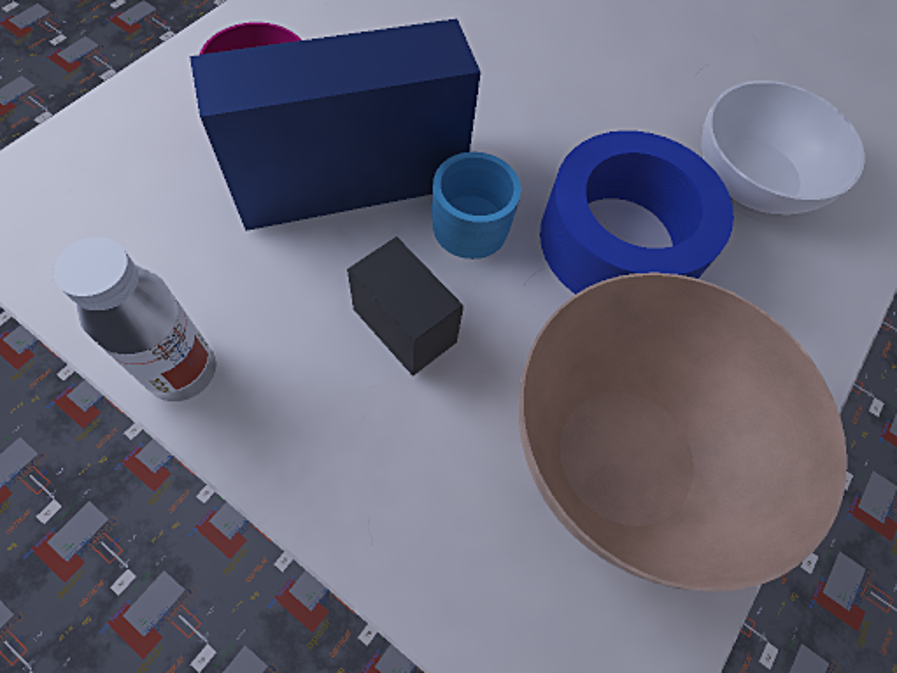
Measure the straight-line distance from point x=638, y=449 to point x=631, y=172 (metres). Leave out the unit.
0.191

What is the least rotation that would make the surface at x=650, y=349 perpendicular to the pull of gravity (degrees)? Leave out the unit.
59

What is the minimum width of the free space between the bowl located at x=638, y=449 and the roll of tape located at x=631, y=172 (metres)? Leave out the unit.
0.027

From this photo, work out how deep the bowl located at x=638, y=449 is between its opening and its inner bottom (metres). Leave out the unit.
0.079

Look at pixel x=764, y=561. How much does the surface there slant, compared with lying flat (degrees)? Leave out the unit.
77

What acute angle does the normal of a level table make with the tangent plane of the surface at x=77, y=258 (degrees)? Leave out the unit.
90

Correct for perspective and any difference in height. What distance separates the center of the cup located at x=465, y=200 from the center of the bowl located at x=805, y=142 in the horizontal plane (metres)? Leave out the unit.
0.227

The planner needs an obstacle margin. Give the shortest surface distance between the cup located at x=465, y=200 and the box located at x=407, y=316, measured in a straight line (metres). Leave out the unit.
0.039

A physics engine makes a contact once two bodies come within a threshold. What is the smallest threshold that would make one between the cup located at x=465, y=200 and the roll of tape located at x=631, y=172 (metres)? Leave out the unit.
0.021

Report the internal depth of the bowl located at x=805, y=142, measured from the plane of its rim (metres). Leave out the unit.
0.038

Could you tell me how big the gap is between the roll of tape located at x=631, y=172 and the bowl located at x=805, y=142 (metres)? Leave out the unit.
0.018

